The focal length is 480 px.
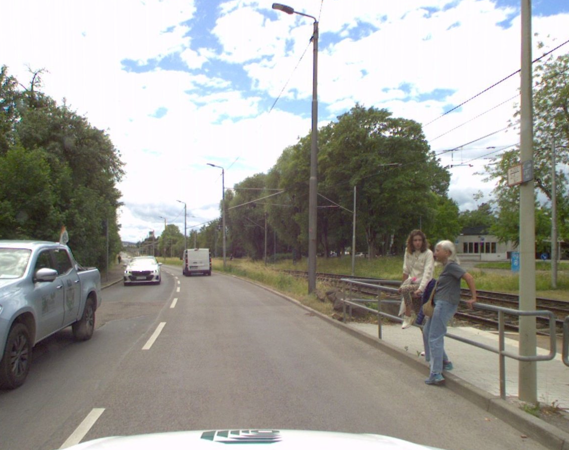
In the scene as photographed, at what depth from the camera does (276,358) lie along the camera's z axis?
681 cm

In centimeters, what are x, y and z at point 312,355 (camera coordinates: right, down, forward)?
(38, 191, 713)

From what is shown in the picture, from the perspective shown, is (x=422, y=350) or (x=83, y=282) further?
(x=83, y=282)

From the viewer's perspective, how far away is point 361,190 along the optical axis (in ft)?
160

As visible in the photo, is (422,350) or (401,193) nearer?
(422,350)

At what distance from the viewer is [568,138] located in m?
25.0

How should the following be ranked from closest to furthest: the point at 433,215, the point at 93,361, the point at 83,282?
the point at 93,361, the point at 83,282, the point at 433,215

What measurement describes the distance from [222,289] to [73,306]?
41.3 ft

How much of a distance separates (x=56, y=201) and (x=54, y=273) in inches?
633

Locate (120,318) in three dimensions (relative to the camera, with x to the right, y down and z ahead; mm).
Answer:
(-4000, 2230, 11209)

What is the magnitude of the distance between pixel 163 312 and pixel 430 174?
41397mm

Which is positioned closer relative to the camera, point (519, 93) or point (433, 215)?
point (519, 93)

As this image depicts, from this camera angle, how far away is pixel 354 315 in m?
10.7

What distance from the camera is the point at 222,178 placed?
3988 centimetres

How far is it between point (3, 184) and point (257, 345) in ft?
54.8

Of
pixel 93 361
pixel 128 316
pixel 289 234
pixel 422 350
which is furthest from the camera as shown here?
pixel 289 234

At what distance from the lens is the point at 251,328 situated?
31.6 ft

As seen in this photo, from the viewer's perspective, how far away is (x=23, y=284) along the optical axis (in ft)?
18.8

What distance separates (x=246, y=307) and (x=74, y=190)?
15.5 meters

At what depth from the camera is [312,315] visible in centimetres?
1133

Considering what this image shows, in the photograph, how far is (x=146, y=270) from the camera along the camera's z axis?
81.6ft

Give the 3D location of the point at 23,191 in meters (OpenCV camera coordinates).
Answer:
(-11.72, -1.45, 20.52)

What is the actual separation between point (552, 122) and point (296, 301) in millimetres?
20610
